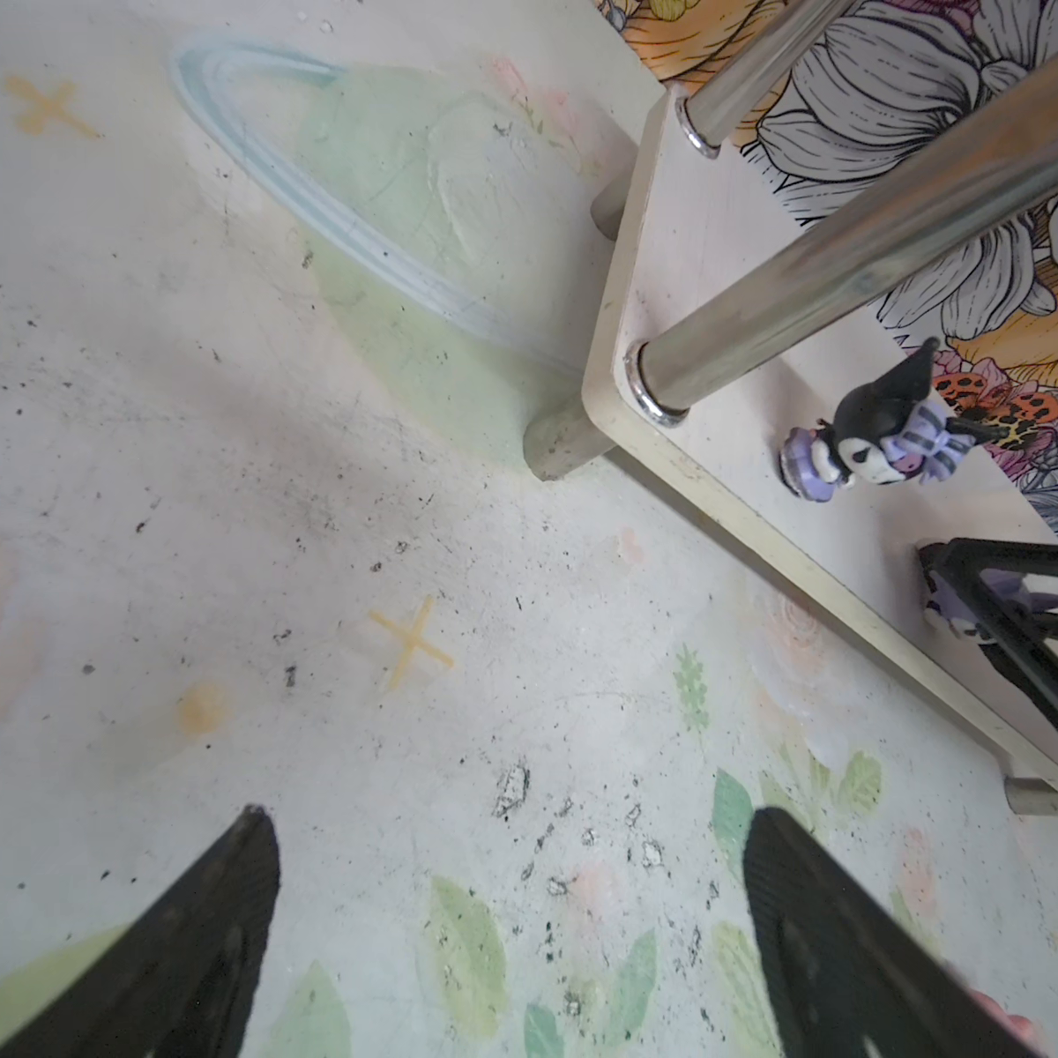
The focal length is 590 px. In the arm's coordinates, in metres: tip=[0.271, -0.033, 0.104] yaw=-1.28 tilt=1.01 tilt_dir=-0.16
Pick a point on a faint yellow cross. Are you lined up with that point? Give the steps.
Faint yellow cross: pixel (406, 633)
Where the gripper would land if lowered straight down: (317, 824)
Error right in the picture ~ 0.023 m
Error up in the picture ~ 0.052 m
Picture right, in the arm's axes = (cos(yaw), sin(yaw)) = (cos(-1.28), sin(-1.28)) = (0.287, -0.958)
Picture up, in the arm's axes = (-sin(yaw), cos(yaw)) = (0.958, 0.287)
Move = error right * picture right + error up * picture up = 0.023 * (0.287, -0.958) + 0.052 * (0.958, 0.287) = (0.056, -0.007) m
Goal = tip + move = (0.271, -0.033) + (0.056, -0.007) = (0.327, -0.040) m
Distance to move = sqrt(0.056**2 + (-0.007)**2) = 0.056 m
Lined up (within 0.02 m)? 0.056 >= 0.02, so no
